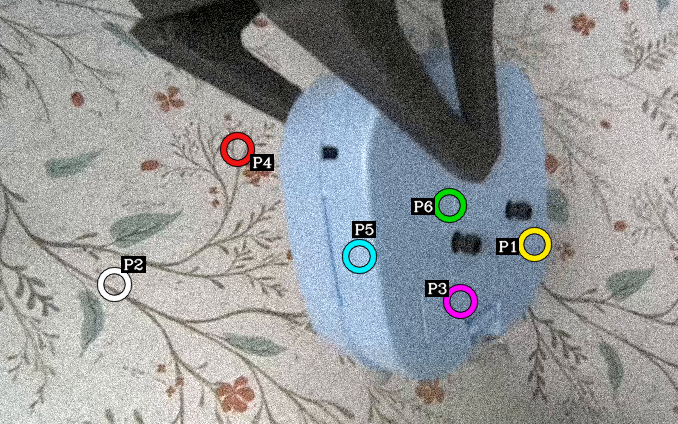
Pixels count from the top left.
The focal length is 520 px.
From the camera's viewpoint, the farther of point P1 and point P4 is point P4.
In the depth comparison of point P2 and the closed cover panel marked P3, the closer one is the closed cover panel marked P3.
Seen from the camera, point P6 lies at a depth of 14.5 cm.
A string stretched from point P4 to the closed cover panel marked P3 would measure 17.5 cm.
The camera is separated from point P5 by 13.4 cm.
